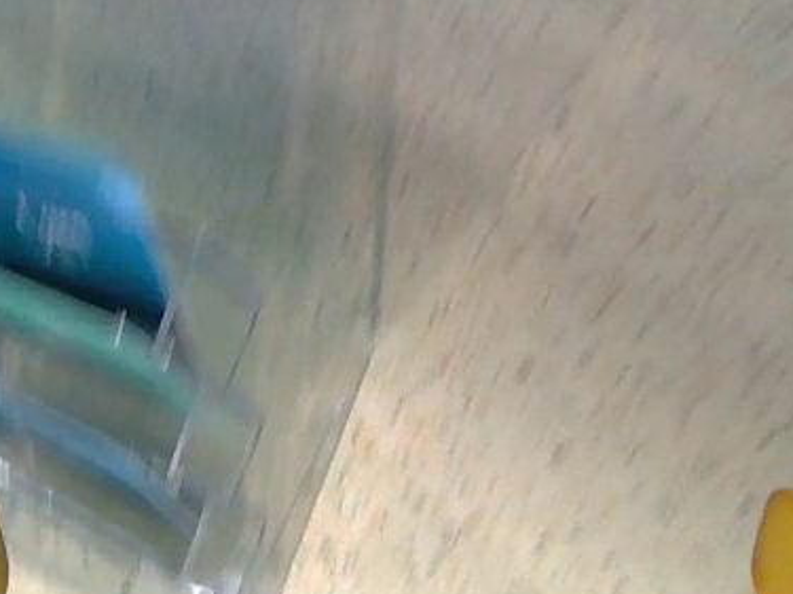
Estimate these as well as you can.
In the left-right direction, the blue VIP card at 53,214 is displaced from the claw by 0.07 meters left.
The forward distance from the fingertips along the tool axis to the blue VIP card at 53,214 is 0.09 meters.
